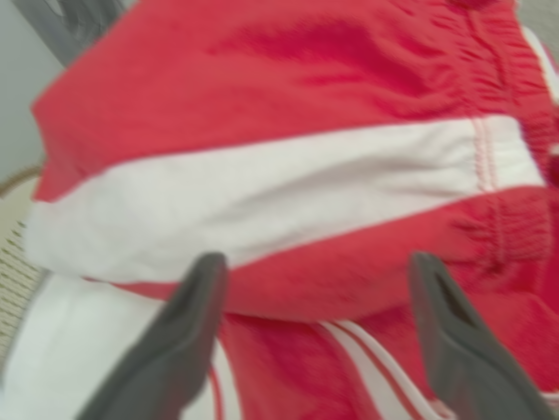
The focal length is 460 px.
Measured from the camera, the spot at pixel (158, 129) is 13.6 cm away.
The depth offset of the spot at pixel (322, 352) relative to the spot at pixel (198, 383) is 7.2 cm.
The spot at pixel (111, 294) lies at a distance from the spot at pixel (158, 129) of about 11.4 cm.
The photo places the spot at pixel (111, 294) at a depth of 21.9 cm.
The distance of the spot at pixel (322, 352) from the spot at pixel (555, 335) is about 8.7 cm.
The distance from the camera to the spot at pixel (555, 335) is 15.9 cm.
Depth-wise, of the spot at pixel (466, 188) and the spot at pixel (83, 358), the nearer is the spot at pixel (466, 188).
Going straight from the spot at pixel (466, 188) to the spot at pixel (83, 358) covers 18.1 cm.
